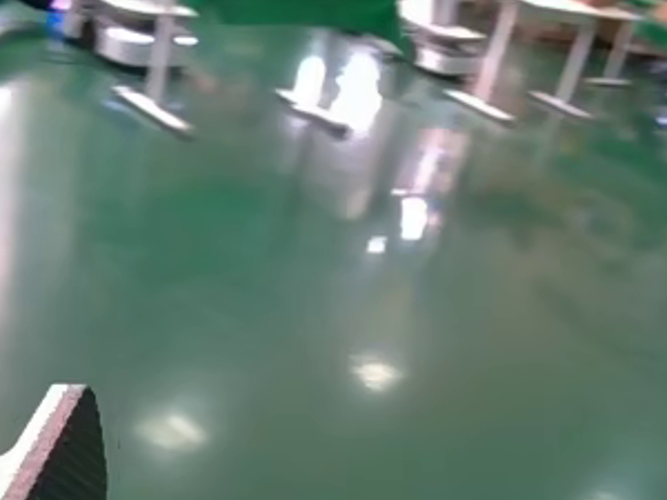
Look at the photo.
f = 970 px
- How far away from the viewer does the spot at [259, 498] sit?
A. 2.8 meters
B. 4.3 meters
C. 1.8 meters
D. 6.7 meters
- C. 1.8 meters
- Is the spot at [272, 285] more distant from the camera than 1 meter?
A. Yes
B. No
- A. Yes
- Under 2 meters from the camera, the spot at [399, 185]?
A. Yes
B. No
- B. No
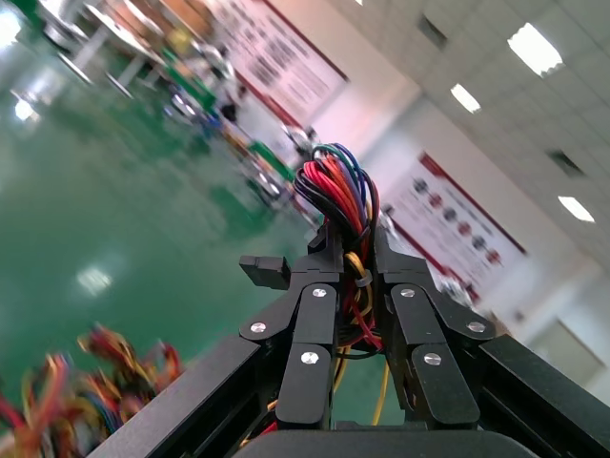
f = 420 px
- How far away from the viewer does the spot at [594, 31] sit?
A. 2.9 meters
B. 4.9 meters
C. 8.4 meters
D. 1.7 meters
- A. 2.9 meters
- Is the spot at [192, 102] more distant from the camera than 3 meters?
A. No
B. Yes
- B. Yes
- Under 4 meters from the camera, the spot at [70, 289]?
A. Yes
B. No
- A. Yes
